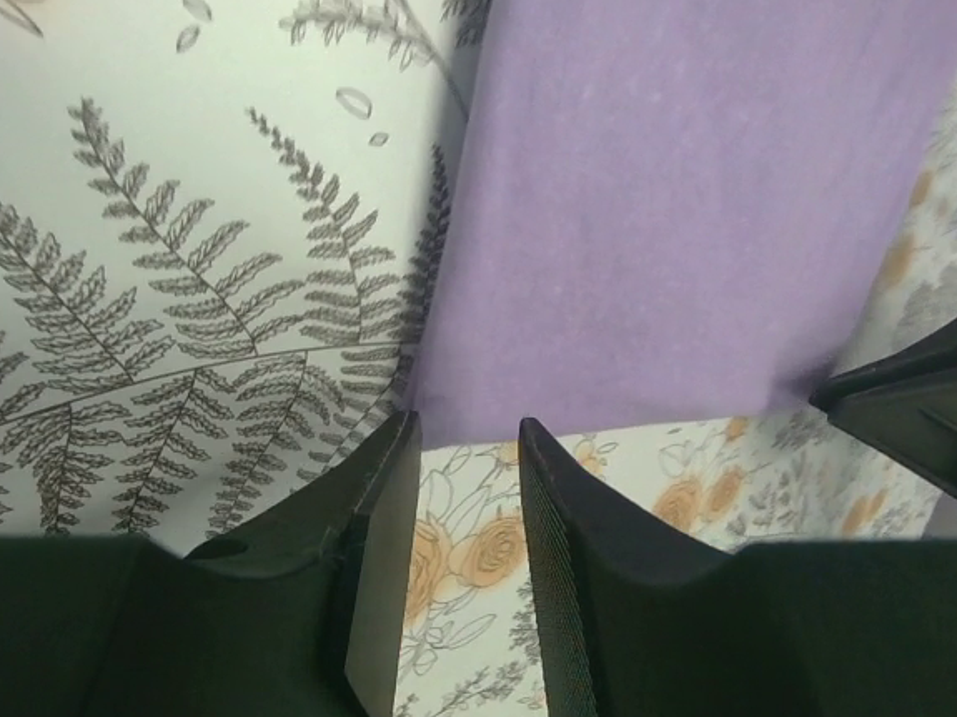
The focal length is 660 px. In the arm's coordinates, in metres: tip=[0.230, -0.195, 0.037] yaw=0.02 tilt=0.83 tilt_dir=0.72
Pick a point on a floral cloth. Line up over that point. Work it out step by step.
Floral cloth: at (207, 138)
Where the gripper would land: (404, 395)
Gap right in the picture ~ -0.040 m
Gap up in the picture ~ 0.064 m
Picture right, in the arm's axes = (cos(yaw), sin(yaw)) = (cos(0.02), sin(0.02)) = (1.000, 0.020)
Picture up, in the arm's axes = (-sin(yaw), cos(yaw)) = (-0.020, 1.000)
Move = gap right * picture right + gap up * picture up = -0.040 * (1.000, 0.020) + 0.064 * (-0.020, 1.000) = (-0.041, 0.063) m
Goal = tip + move = (0.230, -0.195) + (-0.041, 0.063) = (0.189, -0.132) m
Length of the move = sqrt((-0.041)**2 + 0.063**2) = 0.075 m
Lined up to begin with (within 0.02 m)? 0.075 >= 0.02, so no
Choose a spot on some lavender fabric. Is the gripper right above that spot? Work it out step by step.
Lavender fabric: at (699, 130)
Where the gripper would land: (404, 395)
Gap right in the picture ~ 0.100 m
Gap up in the picture ~ 0.061 m
Picture right, in the arm's axes = (cos(yaw), sin(yaw)) = (cos(0.02), sin(0.02)) = (1.000, 0.020)
Picture up, in the arm's axes = (-sin(yaw), cos(yaw)) = (-0.020, 1.000)
Move = gap right * picture right + gap up * picture up = 0.100 * (1.000, 0.020) + 0.061 * (-0.020, 1.000) = (0.099, 0.063) m
Goal = tip + move = (0.230, -0.195) + (0.099, 0.063) = (0.329, -0.132) m
Length of the move = sqrt(0.099**2 + 0.063**2) = 0.117 m
Lined up (within 0.02 m)? 0.117 >= 0.02, so no
